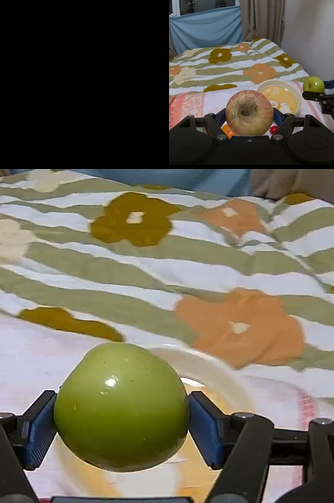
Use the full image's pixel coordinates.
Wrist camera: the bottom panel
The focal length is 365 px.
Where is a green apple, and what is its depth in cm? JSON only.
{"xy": [121, 404], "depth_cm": 11.5}
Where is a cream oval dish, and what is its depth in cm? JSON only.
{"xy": [217, 373], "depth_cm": 36.4}
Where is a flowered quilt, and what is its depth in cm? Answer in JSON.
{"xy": [139, 255], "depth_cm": 90.8}
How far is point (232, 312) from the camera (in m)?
0.750
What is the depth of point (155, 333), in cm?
71.2
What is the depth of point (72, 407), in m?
0.120
